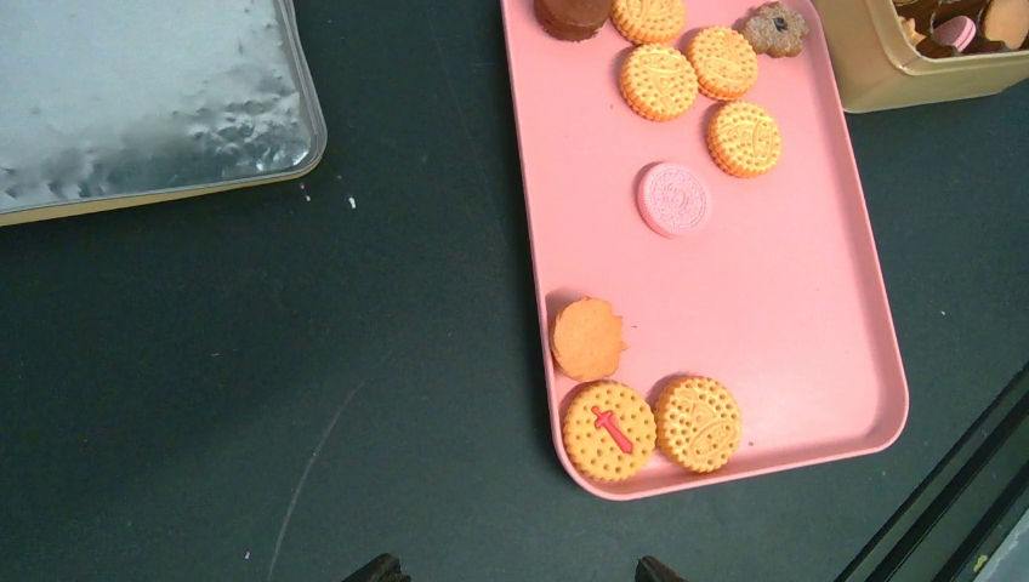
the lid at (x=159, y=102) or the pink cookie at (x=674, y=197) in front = the lid
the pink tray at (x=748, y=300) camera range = 303 mm
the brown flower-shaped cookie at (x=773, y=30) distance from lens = 335 mm
